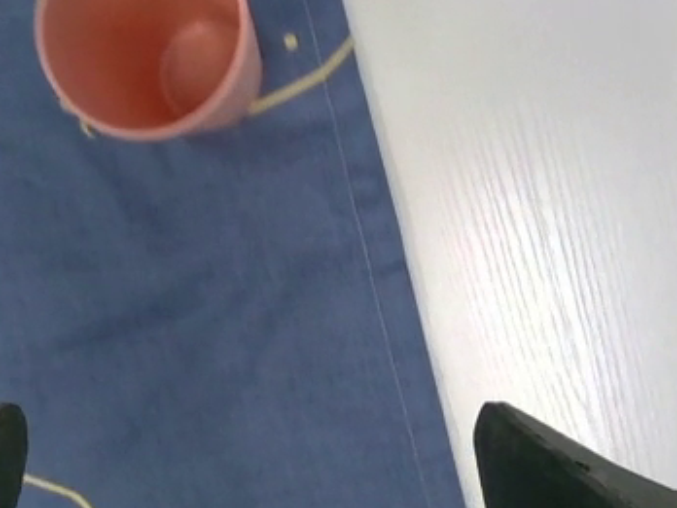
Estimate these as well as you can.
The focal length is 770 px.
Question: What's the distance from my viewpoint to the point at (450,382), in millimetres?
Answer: 434 mm

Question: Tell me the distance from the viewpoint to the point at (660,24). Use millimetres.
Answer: 418 mm

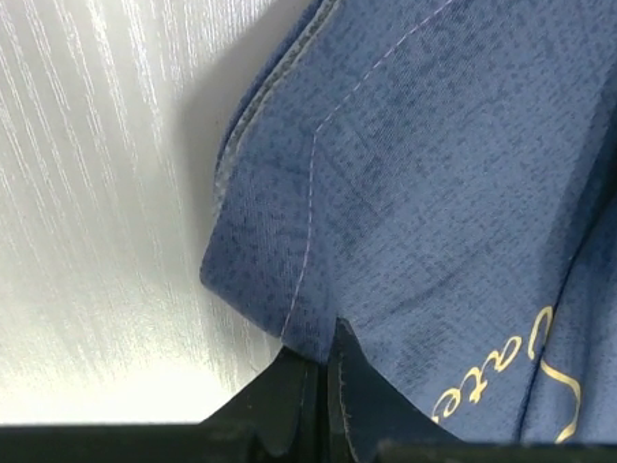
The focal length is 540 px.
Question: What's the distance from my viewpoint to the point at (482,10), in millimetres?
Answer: 115 mm

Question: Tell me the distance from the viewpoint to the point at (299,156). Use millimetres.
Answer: 115 mm

